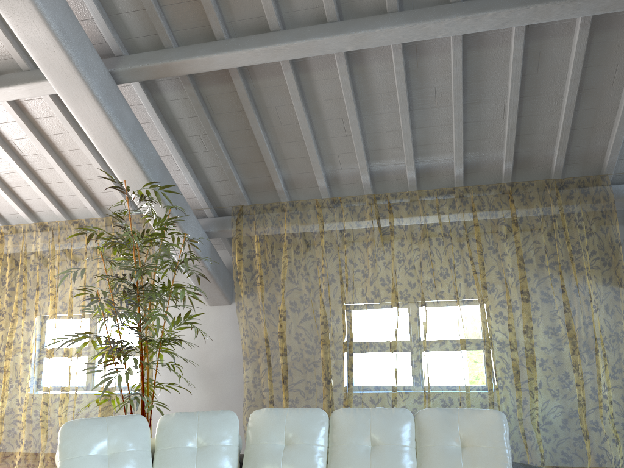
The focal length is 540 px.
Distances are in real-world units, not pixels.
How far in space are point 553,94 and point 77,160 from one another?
173 inches

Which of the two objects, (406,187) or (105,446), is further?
(406,187)

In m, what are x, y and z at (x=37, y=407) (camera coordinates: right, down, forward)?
(-6.70, 4.23, 13.19)

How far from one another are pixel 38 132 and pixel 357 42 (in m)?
3.19

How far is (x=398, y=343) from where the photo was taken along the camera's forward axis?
10.1m

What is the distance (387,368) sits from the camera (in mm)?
10577

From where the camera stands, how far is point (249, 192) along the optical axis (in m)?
5.50

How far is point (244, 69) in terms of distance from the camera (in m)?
4.33

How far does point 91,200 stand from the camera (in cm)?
579

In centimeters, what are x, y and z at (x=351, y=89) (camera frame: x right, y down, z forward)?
(31, -115, 432)

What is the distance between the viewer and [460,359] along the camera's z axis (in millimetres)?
10018

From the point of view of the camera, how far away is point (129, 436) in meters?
2.99

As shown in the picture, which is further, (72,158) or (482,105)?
(72,158)

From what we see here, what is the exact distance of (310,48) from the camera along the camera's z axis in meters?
3.83

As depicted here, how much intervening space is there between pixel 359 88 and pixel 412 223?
22.0 feet

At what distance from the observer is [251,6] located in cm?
390

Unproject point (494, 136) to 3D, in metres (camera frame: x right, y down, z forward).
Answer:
(1.57, -0.84, 4.65)

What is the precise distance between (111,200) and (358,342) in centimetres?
660

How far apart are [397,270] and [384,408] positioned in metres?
8.07

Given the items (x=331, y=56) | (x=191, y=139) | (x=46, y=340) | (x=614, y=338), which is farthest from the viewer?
(x=46, y=340)

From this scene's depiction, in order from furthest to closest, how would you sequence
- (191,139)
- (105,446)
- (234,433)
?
1. (191,139)
2. (234,433)
3. (105,446)

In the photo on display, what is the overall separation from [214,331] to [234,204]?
154 centimetres

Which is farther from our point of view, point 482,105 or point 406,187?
point 406,187
